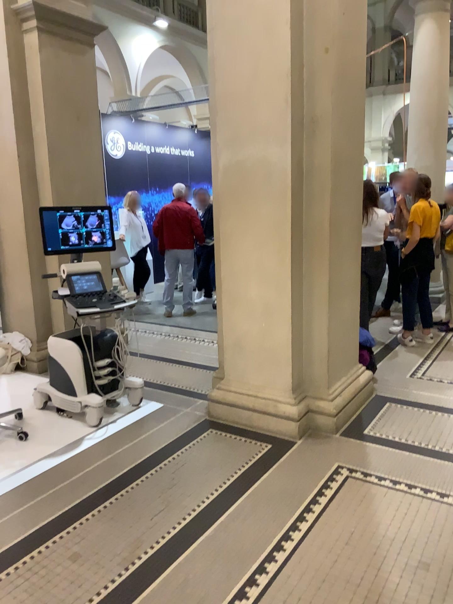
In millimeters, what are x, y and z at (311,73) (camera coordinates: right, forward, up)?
(512, 3064, 1383)

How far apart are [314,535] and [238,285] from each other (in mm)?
1644

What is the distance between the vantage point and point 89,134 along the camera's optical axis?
4926 millimetres

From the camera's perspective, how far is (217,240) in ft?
11.2

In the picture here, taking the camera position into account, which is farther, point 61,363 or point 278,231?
point 61,363

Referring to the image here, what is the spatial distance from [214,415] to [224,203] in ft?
4.91

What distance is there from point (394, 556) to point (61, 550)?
148 cm

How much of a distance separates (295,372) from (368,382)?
762mm

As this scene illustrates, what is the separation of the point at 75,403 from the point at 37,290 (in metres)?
1.43

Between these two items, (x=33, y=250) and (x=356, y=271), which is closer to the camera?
(x=356, y=271)

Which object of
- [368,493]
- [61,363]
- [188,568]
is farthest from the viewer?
[61,363]

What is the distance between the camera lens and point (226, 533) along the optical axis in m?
2.35

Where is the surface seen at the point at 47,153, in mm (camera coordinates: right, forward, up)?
(-1586, 4426, 1292)

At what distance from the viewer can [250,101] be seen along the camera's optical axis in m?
3.13

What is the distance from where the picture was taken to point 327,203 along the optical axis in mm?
3303

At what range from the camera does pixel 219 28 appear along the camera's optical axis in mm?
3111

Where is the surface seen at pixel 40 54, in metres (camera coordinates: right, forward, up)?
(-1.61, 4.32, 2.11)

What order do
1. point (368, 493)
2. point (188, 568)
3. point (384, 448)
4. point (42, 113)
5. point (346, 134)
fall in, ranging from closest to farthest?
point (188, 568)
point (368, 493)
point (384, 448)
point (346, 134)
point (42, 113)

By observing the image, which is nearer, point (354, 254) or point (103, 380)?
point (354, 254)

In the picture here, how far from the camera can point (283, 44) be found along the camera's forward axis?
2.94 meters

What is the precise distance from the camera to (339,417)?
341 centimetres

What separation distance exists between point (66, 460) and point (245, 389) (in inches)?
48.7

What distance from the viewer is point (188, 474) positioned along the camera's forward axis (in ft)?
9.45
